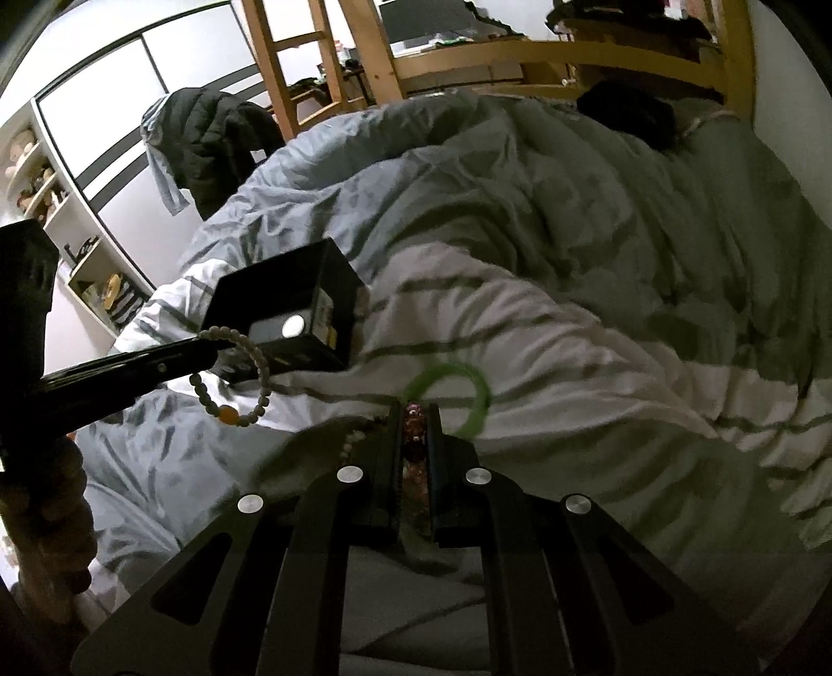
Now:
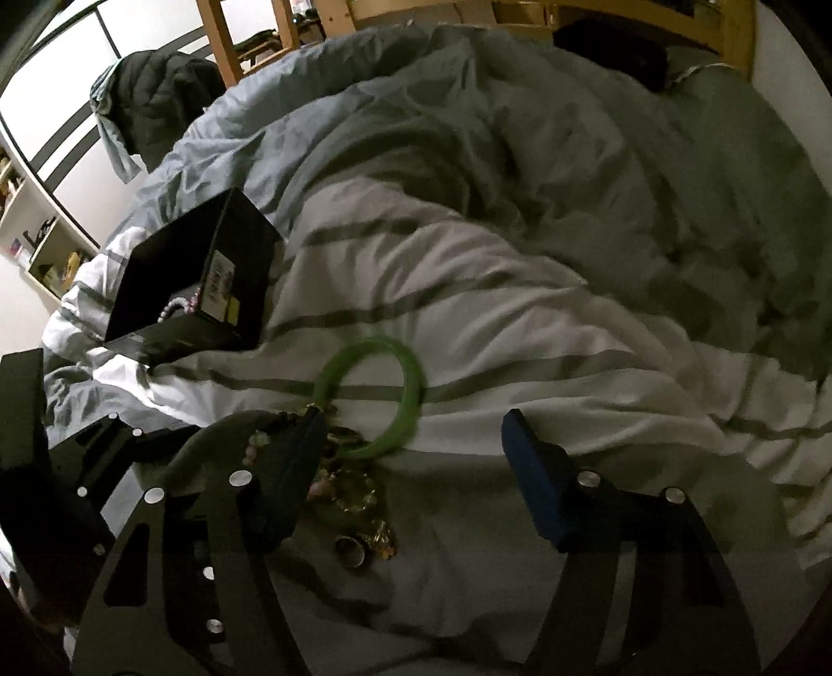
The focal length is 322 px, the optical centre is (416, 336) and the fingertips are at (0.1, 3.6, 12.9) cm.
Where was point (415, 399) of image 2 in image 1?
[483, 405]
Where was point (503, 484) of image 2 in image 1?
[548, 451]
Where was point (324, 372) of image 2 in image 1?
[407, 388]
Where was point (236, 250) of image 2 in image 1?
[333, 290]
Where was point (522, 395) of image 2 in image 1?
[558, 391]
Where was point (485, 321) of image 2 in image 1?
[534, 346]
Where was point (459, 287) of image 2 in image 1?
[516, 325]
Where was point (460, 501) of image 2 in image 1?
[517, 468]
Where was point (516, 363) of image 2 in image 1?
[553, 372]
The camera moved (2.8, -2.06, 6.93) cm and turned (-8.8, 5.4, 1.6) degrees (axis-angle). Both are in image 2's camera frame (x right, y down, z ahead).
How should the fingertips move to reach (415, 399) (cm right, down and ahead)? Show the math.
Same point in image 1: (483, 405)
Lens distortion: small
Corrected for the turn = (483, 405) rotated by (8.8, -5.4, -1.6) degrees = (452, 352)
Shift in y = 352 - 399 = -47 px
Pixels from centre = 352 - 336 = 16 px
Depth = (focal length * move down - pixels from centre * move ahead) / shift = (322 * (-2.06) - 16 * 6.93) / (-47) = (-663.32 - 110.88) / (-47) = -774.2 / (-47) = 16.5 cm
Right of the camera = (x - centre x) * depth / focal length = (415 - 416) * 16.5 / 322 = -0.1 cm
Down from the camera = (y - centre y) * depth / focal length = (399 - 336) * 16.5 / 322 = 3.2 cm
From the fingertips = (right, down, depth) - fingertips = (-0.1, 3.2, 16.5) - (0.1, 3.6, 12.9) = (-0.2, -0.4, 3.6) cm
Between the fingers? no
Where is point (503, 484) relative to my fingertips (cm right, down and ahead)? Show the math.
Same point in image 1: (548, 451)
Lens distortion: noticeable, but triangulation still works here
Corrected for the turn = (548, 451) rotated by (8.8, -5.4, -1.6) degrees = (512, 392)
Shift in y = 392 - 484 = -92 px
Pixels from centre = 392 - 336 = 56 px
Depth = (focal length * move down - pixels from centre * move ahead) / shift = (322 * (-2.06) - 56 * 6.93) / (-92) = (-663.32 - 388.08) / (-92) = -1051.4 / (-92) = 11.4 cm
Right of the camera: about 3.4 cm
Down from the camera: about 5.8 cm
From the fingertips = (right, down, depth) - fingertips = (3.4, 5.8, 11.4) - (0.1, 3.6, 12.9) = (3.3, 2.2, -1.5) cm
Between the fingers? maybe
